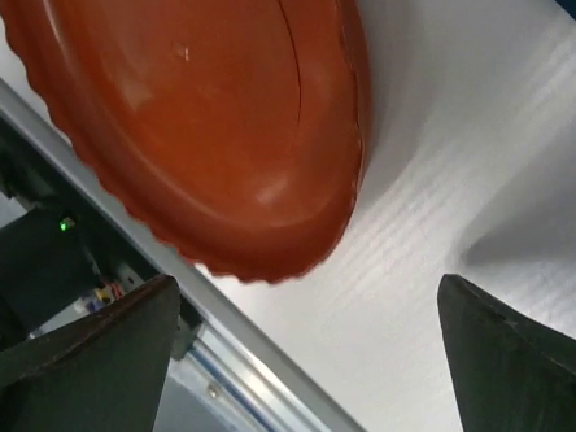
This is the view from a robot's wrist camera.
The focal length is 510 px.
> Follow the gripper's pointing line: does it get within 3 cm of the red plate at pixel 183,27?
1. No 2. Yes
1. No
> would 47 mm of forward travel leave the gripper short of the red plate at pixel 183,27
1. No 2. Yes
2. Yes
